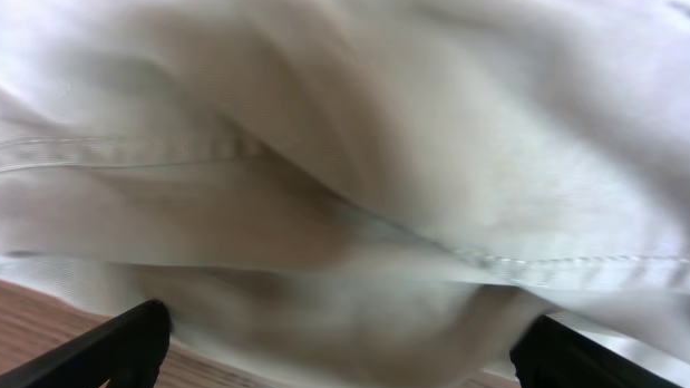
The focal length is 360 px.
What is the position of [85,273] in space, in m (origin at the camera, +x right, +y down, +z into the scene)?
(-0.073, 0.023, 0.101)

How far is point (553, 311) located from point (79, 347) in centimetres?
10.1

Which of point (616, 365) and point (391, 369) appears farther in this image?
point (391, 369)

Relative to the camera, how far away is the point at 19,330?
140 millimetres

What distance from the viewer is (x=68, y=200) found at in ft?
0.30

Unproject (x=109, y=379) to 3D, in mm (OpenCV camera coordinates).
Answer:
(-49, 39, 74)

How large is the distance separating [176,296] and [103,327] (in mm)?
24

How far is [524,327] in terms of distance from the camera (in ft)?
0.29

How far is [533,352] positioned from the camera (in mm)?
86

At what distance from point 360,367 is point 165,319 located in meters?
0.06

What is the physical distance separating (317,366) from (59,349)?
6.0 centimetres

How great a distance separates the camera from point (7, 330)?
0.14m

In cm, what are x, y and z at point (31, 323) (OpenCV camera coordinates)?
(-12.3, 5.1, 13.9)

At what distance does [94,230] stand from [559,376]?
116 millimetres

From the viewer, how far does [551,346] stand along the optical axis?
0.259 ft

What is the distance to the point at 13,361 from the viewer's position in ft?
0.47

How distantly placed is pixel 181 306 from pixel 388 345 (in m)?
0.06

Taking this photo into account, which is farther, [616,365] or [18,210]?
[18,210]

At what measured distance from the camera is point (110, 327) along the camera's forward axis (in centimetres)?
7.6

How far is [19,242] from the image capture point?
9.5cm
